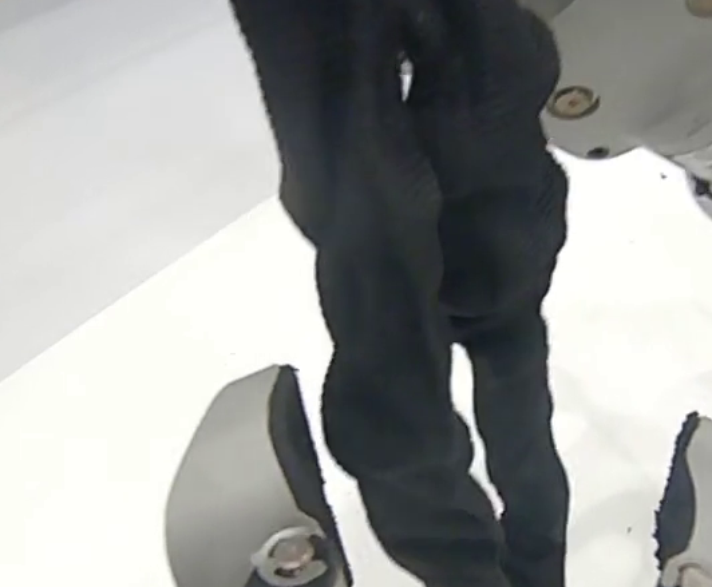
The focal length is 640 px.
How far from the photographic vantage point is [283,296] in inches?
18.33

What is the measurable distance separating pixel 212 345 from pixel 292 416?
0.334m

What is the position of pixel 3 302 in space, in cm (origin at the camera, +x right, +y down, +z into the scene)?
(-69.6, 2.7, 144.8)

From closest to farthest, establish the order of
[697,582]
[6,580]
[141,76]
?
[697,582] < [6,580] < [141,76]

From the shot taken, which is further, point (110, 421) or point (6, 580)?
point (110, 421)

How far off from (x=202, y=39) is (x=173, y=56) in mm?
118

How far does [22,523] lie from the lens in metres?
0.362

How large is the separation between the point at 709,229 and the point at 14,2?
264.7 cm

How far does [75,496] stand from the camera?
1.212 ft

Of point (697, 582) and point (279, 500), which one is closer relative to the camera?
point (697, 582)

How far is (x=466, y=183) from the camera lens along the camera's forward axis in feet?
0.312

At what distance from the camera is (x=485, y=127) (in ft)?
0.303

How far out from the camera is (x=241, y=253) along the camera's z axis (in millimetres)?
502

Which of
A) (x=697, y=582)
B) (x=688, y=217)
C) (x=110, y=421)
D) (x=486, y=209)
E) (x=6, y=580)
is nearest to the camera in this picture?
(x=697, y=582)

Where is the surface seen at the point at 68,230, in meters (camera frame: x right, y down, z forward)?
(-0.617, -0.127, 1.594)

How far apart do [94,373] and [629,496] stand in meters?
0.333

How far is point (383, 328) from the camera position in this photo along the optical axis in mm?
95

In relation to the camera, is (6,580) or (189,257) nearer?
(6,580)

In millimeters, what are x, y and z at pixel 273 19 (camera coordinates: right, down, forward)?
(-8, -30, 80)

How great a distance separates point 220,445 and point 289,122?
0.171 ft

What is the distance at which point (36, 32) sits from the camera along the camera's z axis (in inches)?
92.11

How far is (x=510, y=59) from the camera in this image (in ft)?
0.296

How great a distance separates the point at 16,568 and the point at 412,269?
1.118ft
